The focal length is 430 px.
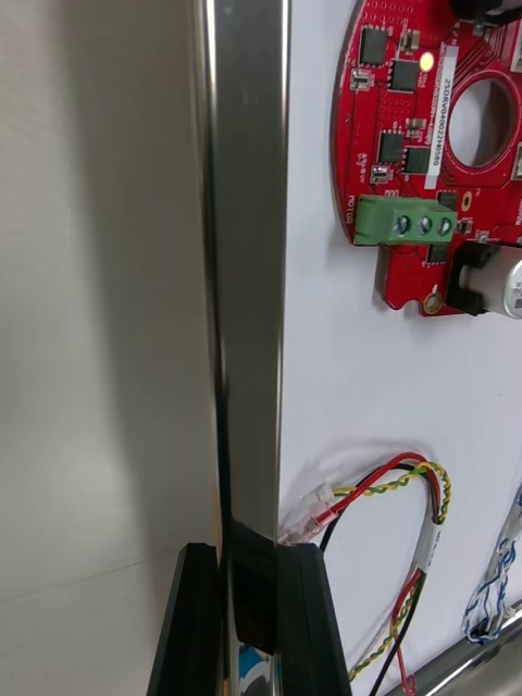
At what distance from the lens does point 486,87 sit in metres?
0.141

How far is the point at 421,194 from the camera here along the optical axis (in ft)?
0.457

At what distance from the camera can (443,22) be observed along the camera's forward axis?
12.1cm

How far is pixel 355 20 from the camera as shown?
11.3 cm
